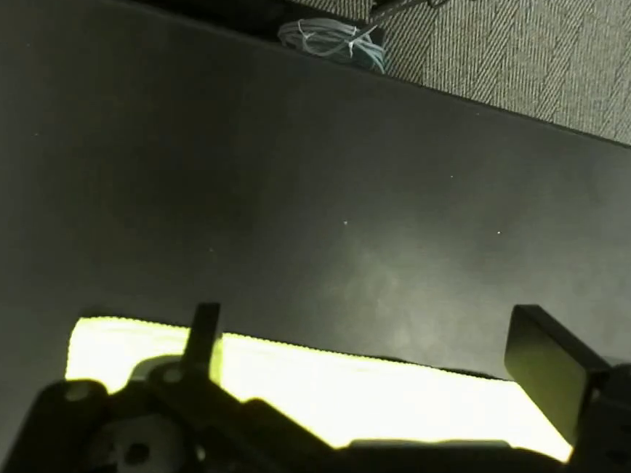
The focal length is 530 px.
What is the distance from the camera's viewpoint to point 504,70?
1.032 meters

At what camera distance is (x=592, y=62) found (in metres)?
1.084

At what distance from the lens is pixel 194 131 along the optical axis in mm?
223

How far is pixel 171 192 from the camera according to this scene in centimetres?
22.5

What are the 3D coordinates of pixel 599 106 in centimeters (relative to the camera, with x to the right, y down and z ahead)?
(55.3, -25.5, 111.0)

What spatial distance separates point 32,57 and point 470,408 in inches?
10.47

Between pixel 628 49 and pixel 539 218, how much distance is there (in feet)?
3.346

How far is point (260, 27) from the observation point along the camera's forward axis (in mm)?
835

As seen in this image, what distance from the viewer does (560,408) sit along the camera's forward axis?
138 millimetres

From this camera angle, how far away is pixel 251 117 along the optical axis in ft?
0.751

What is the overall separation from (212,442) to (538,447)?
27.2cm

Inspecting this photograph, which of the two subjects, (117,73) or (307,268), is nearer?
(117,73)

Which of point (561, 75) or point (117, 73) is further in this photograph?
point (561, 75)

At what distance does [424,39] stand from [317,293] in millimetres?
837

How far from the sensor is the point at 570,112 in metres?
1.093

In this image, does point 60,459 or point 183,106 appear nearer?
point 60,459

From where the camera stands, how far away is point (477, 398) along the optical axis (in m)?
0.289

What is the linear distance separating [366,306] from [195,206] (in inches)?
3.76

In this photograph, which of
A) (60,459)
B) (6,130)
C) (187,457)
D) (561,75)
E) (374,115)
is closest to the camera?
(60,459)

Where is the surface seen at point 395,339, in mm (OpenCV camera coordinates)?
(39, 51, 268)

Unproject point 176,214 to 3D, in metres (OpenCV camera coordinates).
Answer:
(-0.061, -0.010, 0.227)

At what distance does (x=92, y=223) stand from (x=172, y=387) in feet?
0.439

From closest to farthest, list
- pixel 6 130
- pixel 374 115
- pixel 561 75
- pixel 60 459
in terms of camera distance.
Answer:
pixel 60 459, pixel 6 130, pixel 374 115, pixel 561 75
